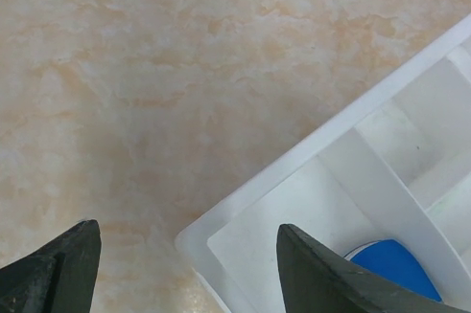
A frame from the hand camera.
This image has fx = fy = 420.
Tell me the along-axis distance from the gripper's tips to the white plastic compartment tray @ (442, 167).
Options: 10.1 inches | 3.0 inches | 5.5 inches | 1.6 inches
3.0 inches
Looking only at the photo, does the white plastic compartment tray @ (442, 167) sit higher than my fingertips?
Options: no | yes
yes
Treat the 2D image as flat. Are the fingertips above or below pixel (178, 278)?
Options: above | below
above
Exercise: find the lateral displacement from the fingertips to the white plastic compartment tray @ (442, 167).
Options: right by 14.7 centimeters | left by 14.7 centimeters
right by 14.7 centimeters
